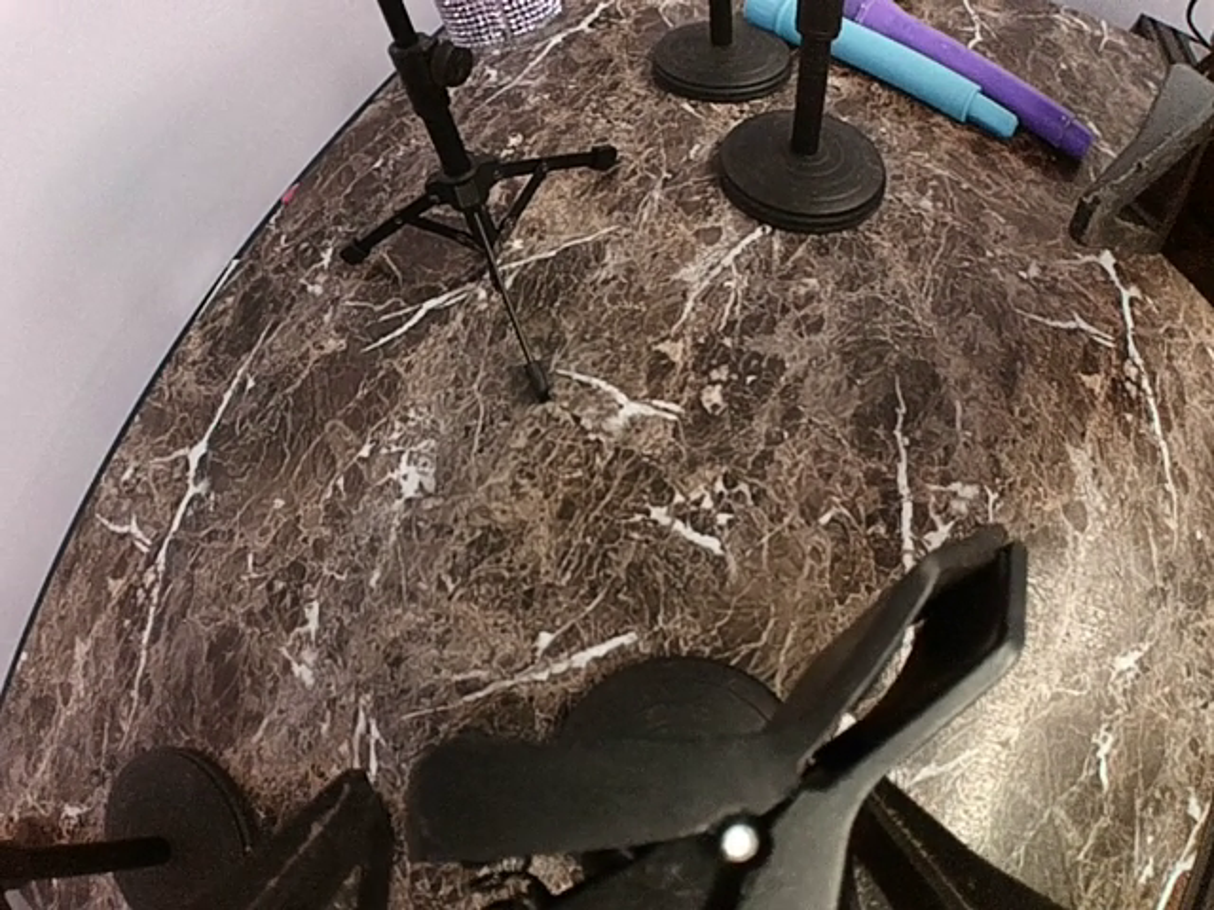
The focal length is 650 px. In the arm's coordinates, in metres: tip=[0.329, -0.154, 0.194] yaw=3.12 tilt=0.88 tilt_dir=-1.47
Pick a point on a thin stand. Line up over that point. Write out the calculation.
Thin stand: pixel (431, 65)
Going straight down, the gripper lands at: (607, 802)
Gap right in the image ≈ -0.074 m
Gap up in the image ≈ 0.265 m
Image right, in the arm's axes = (cos(yaw), sin(yaw)) = (cos(3.12), sin(3.12)) = (-1.000, 0.022)
Image up, in the arm's axes = (-sin(yaw), cos(yaw)) = (-0.022, -1.000)
Move = gap right × image right + gap up × image up = -0.074 × (-1.000, 0.022) + 0.265 × (-0.022, -1.000) = (0.068, -0.267) m
Goal = tip + move = (0.329, -0.154) + (0.068, -0.267) = (0.397, -0.421) m
Distance to move = √(0.068² + (-0.267)²) = 0.276 m
Already lined up (within 0.02 m)? 0.276 ≥ 0.02, so no
